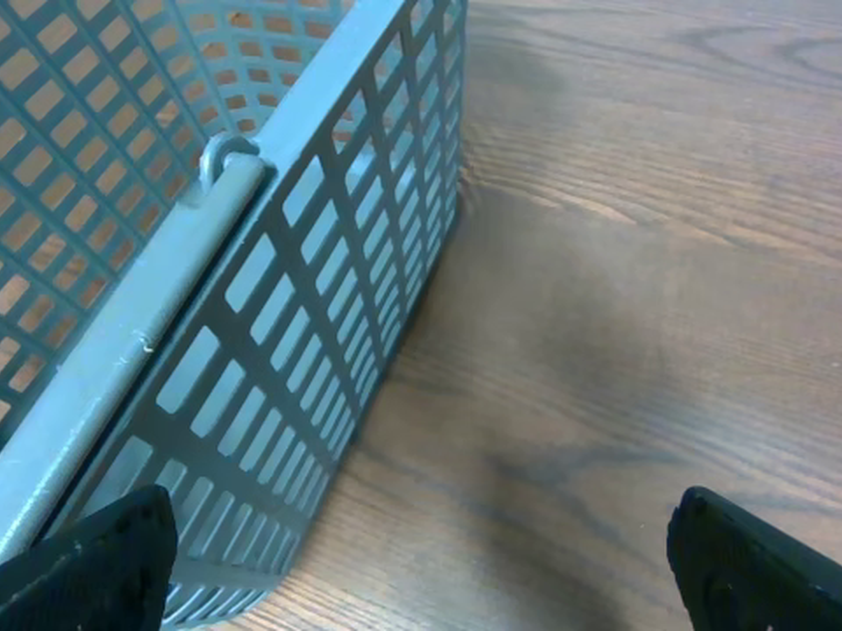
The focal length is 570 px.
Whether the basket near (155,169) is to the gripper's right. no
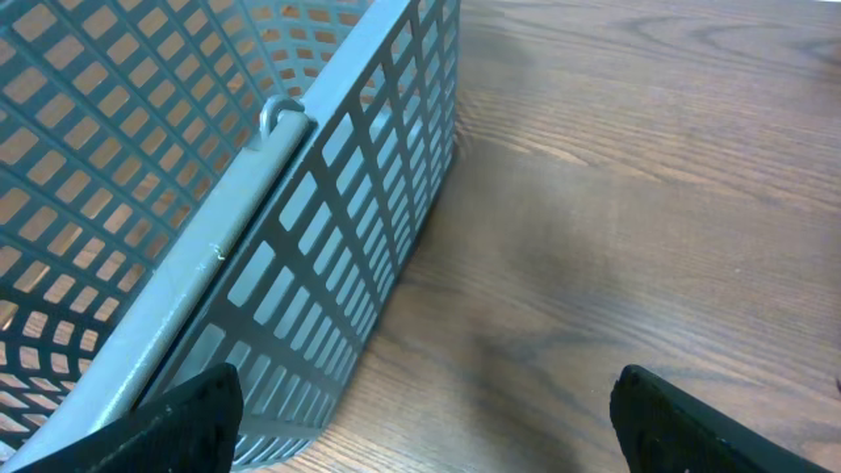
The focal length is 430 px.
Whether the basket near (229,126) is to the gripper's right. no
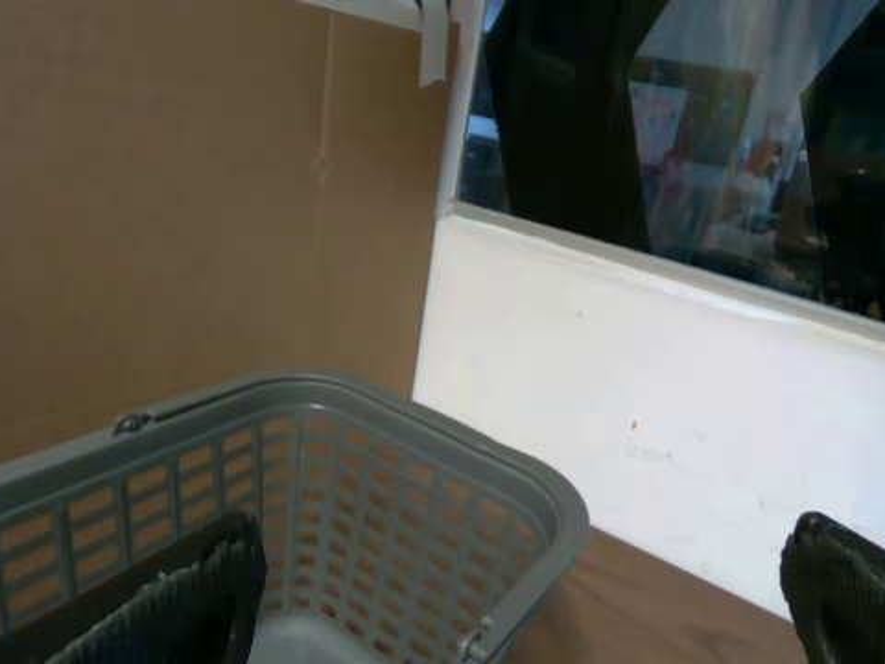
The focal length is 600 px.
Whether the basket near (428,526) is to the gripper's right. no
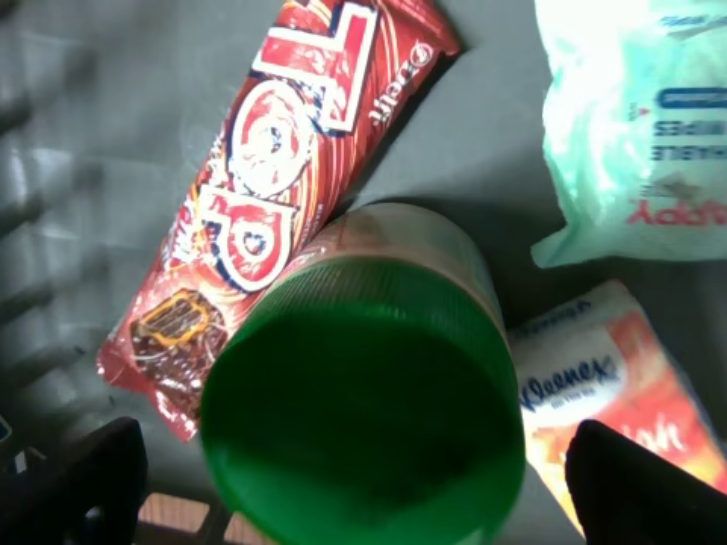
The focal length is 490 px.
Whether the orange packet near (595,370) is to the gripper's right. yes
